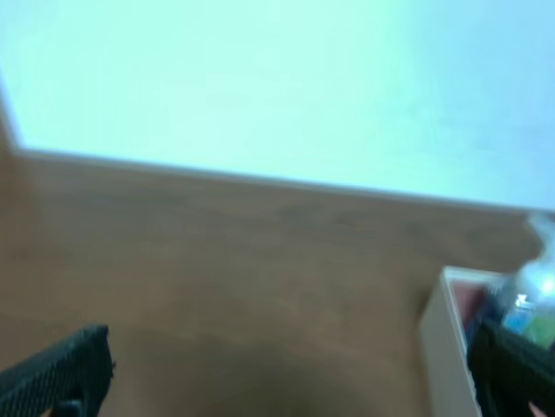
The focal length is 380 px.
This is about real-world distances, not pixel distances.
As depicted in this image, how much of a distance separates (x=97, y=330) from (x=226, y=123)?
559mm

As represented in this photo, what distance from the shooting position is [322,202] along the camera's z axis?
0.62 m

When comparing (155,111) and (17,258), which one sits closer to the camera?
(17,258)

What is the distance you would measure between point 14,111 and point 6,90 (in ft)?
0.12

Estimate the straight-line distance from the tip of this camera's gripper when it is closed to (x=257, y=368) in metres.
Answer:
0.30

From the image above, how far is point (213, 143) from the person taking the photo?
2.116 feet

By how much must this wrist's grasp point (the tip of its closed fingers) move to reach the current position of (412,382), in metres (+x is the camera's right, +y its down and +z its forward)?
(0.134, 0.139, 0.274)

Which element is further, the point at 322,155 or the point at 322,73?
the point at 322,155

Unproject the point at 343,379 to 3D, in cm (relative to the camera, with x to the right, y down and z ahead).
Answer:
(6.6, 16.8, 36.7)

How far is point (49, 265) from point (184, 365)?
0.23m

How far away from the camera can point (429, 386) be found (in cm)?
35.9

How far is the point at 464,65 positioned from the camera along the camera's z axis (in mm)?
529

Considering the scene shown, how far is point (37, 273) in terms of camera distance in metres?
0.45

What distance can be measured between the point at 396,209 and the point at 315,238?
0.17m

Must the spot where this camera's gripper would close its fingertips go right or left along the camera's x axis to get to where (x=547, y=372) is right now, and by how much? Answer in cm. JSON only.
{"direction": "right", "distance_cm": 4.6}

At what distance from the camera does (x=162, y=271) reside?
47.1 centimetres

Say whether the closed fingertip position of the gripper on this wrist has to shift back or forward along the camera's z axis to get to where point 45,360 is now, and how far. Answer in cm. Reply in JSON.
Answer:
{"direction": "back", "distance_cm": 2.2}

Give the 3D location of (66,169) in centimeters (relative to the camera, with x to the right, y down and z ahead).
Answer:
(-36.5, -6.7, 65.2)

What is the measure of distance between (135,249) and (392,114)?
0.43 meters

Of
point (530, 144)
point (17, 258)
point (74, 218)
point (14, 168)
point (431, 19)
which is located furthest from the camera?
point (14, 168)

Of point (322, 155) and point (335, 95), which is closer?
point (335, 95)

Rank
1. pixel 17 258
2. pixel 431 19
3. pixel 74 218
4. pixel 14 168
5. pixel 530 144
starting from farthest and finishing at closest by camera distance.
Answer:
pixel 14 168 > pixel 530 144 > pixel 74 218 > pixel 431 19 > pixel 17 258

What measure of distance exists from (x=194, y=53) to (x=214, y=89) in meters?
0.06

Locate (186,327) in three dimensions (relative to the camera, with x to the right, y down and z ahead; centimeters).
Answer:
(-9.8, 12.8, 40.6)

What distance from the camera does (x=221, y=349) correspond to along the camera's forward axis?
0.39 meters

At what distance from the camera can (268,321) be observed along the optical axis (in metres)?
0.42

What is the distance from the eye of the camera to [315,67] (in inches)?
21.88
